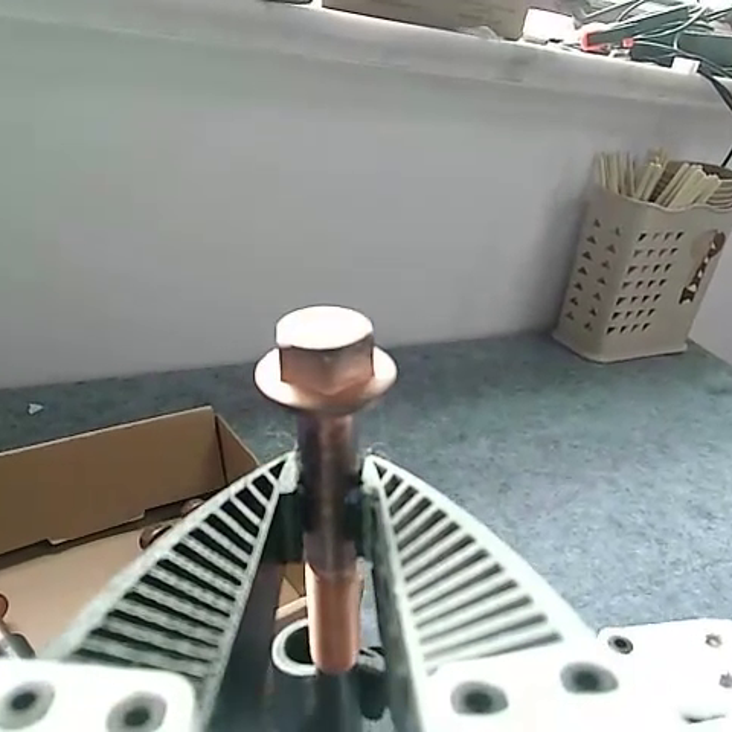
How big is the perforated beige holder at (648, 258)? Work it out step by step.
Actual size ≈ 15.2 cm
Edges: (623, 358), (663, 208)
Apparent size = √((663 − 623)² + (358 − 208)²) = 155 px
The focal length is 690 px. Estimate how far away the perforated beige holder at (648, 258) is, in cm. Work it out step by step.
Depth = focal length × actual size ÷ apparent size = 690 × 15.2 ÷ 155 = 67.7 cm
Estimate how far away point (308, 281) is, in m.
0.566
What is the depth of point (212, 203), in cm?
49.9
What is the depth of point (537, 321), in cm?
72.0
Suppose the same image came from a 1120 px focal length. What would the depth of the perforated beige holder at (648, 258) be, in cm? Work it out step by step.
Depth = focal length × actual size ÷ apparent size = 1120 × 15.2 ÷ 155 = 109.8 cm
